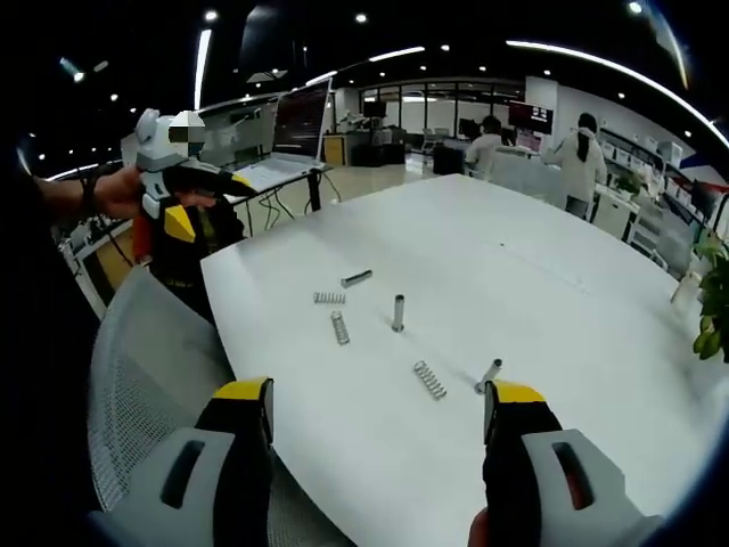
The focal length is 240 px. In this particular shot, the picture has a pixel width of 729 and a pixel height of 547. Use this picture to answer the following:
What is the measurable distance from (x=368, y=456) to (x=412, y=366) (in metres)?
0.12

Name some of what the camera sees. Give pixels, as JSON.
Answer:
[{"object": "grey mesh chair", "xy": [148, 375]}]

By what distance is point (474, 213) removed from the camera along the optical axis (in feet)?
2.22

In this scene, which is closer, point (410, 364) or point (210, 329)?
point (410, 364)

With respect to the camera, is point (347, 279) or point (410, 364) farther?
point (347, 279)

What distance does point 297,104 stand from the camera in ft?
1.83

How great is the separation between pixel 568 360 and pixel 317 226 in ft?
2.05

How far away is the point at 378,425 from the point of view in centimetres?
22.2

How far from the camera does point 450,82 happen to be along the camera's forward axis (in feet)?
13.94

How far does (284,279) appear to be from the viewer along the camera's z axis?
432mm

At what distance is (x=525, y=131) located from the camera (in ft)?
7.75

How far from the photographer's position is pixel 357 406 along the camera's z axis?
241mm

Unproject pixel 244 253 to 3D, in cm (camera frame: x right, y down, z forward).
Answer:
(-31.0, -6.1, 51.9)

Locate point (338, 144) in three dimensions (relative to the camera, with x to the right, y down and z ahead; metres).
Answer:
(-0.757, -2.945, 4.662)

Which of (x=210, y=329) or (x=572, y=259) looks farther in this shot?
(x=572, y=259)

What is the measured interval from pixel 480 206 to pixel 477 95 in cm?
581.3

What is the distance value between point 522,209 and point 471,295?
23.60 inches

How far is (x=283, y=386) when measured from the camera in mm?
258
